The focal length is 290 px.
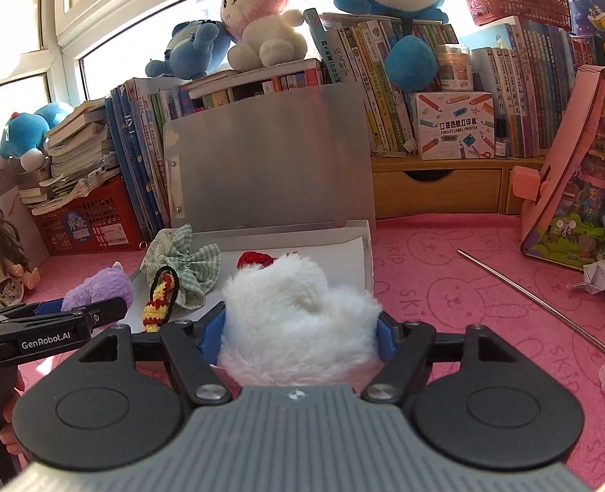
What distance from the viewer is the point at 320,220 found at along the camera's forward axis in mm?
388

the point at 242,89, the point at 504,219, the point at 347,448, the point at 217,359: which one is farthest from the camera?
the point at 242,89

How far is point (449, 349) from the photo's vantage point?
8.3cm

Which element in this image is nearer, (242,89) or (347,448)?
(347,448)

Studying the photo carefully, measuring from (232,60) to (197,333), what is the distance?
0.443 metres

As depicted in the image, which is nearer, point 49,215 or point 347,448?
point 347,448

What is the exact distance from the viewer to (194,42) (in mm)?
360

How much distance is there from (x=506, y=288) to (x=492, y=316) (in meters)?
0.049

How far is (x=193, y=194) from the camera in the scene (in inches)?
16.46

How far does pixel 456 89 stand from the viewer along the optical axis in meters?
0.319

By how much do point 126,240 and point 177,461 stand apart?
543mm

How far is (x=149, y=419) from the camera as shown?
0.044 metres

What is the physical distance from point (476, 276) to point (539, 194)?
0.143 metres

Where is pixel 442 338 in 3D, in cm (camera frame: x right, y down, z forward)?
(4.7, 3.1, 8.6)

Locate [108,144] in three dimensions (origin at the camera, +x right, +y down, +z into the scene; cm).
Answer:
(-33.1, -17.0, 39.6)

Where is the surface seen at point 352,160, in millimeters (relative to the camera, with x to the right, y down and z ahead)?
(64, -108, 357)

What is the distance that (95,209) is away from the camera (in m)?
0.460

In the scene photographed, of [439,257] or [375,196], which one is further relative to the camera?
[375,196]

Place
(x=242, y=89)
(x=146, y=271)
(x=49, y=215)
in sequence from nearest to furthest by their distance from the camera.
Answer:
(x=146, y=271)
(x=242, y=89)
(x=49, y=215)

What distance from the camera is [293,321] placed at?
11.1 cm

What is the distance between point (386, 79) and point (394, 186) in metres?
0.164

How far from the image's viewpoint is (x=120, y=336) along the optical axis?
0.253 feet

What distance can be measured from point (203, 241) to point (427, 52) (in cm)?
41.0
